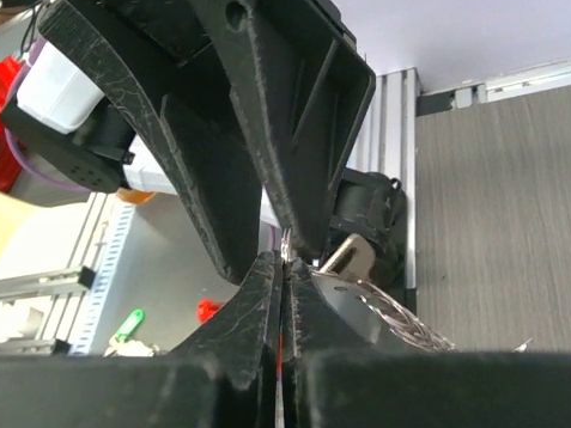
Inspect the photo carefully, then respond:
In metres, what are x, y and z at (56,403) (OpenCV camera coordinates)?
(-0.014, 0.012, 0.033)

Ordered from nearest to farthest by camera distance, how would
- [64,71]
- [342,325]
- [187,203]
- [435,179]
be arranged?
[342,325], [187,203], [64,71], [435,179]

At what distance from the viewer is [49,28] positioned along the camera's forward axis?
0.183 m

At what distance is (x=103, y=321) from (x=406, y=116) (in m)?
0.518

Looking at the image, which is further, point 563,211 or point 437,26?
point 437,26

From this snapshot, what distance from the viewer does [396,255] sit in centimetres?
55.7

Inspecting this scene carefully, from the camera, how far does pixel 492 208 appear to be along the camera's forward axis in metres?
0.571

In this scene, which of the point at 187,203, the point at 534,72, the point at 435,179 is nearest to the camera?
the point at 187,203

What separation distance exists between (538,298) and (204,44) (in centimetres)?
43.5

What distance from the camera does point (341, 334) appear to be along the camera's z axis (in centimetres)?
8.9

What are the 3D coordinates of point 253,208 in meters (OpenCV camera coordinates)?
(-0.013, -0.002, 0.205)

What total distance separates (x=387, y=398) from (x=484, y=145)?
2.093 feet

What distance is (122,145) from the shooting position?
485 mm

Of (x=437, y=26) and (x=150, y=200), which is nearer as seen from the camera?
(x=437, y=26)

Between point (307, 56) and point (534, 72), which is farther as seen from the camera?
point (534, 72)

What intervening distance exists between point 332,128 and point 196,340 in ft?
0.404

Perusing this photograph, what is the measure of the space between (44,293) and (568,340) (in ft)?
2.440

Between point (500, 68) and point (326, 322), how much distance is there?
721mm

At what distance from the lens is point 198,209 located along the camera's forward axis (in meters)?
0.183

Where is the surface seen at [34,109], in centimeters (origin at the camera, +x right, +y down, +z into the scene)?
(-21.0, -8.8, 43.2)

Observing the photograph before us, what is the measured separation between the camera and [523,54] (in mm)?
686

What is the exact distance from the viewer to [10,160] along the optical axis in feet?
8.992

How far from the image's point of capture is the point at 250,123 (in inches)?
6.44
